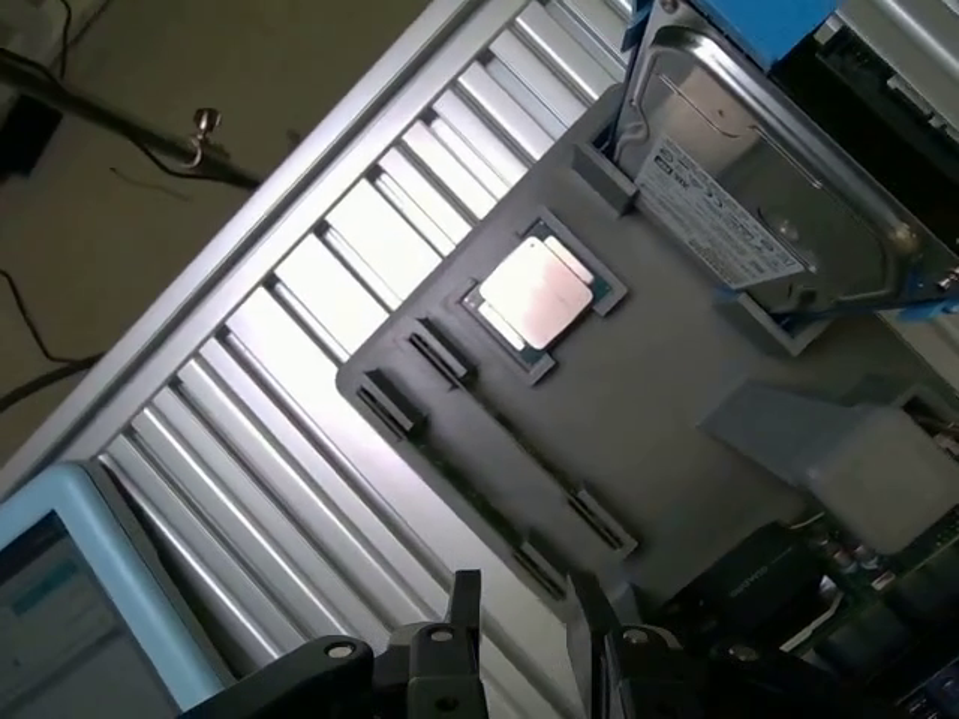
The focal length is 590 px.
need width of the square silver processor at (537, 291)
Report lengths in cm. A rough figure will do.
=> 4 cm
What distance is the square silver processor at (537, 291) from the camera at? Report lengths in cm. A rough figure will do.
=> 27 cm
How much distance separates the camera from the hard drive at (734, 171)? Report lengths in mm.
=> 164 mm
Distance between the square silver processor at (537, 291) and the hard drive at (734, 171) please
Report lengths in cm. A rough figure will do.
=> 12 cm
